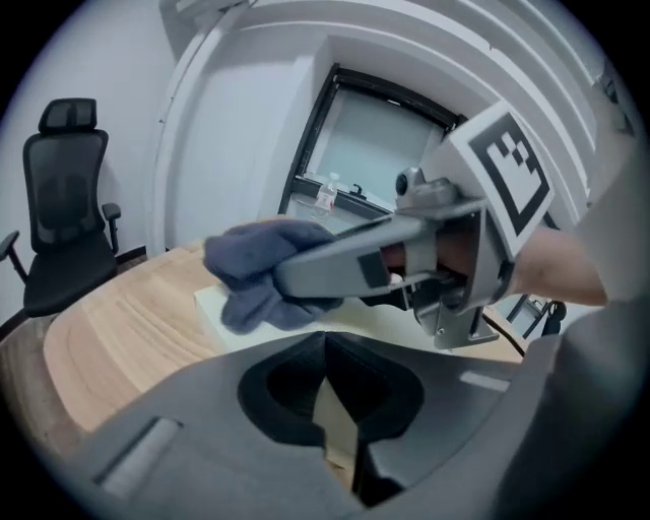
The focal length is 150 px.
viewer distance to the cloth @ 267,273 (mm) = 115
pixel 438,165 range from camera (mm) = 93
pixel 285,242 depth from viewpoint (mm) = 112
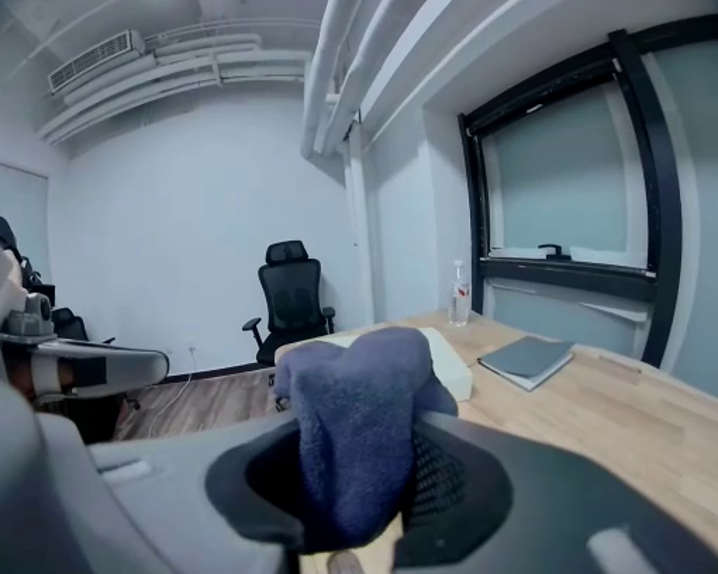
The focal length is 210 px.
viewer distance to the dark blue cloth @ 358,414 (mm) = 77
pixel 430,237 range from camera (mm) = 1116
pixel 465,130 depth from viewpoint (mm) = 1009
